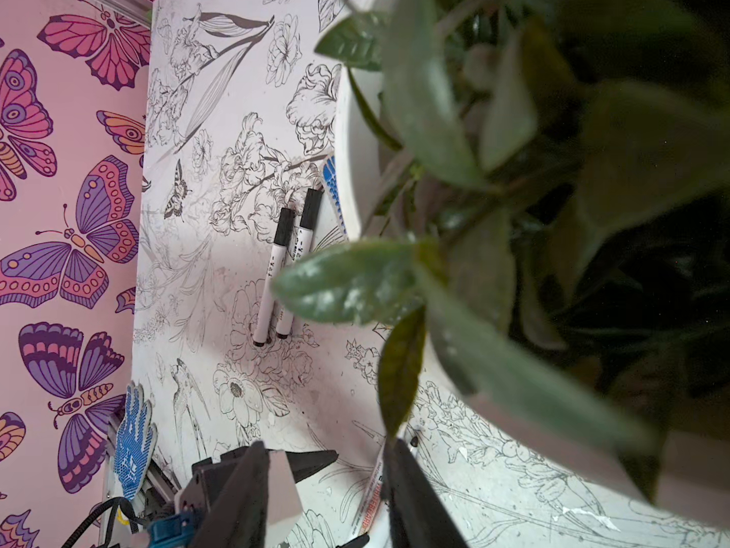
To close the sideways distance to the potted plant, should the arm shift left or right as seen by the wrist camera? right
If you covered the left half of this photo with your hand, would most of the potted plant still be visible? yes
